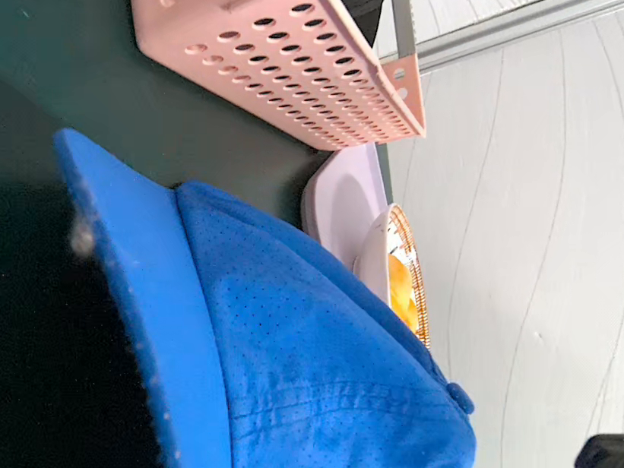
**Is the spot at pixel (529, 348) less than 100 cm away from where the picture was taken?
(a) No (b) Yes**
(b)

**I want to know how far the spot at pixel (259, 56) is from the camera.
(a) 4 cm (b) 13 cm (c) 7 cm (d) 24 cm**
(d)

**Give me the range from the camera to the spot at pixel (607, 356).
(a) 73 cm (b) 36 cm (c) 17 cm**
(a)

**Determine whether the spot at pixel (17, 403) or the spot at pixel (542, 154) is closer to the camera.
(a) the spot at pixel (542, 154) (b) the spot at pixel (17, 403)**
(b)

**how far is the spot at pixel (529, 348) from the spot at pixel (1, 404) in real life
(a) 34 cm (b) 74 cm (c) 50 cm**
(b)

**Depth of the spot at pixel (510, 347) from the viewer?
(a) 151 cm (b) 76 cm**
(b)

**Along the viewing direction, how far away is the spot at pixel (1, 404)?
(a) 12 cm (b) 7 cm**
(a)

